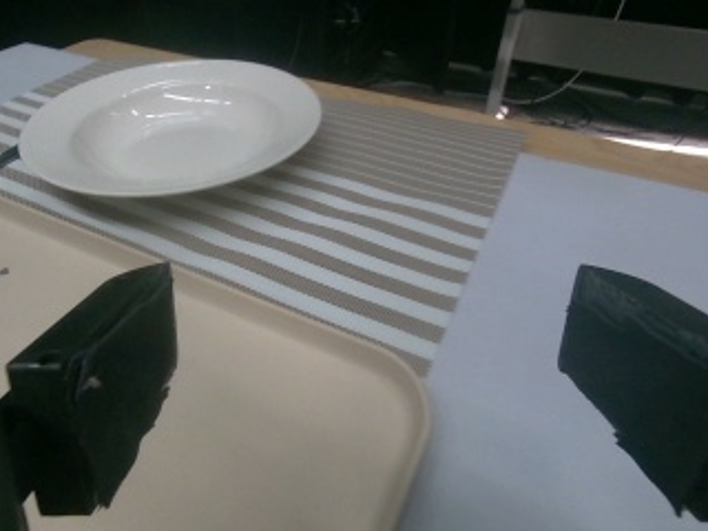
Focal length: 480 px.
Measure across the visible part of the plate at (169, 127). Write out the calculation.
True size ≈ 20.8 cm
Edges: (19, 140), (319, 116)
Apparent size = √((319 − 19)² + (140 − 116)²) = 301 px
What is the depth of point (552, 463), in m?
0.194
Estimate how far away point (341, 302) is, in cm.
26.1
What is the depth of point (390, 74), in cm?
207.3
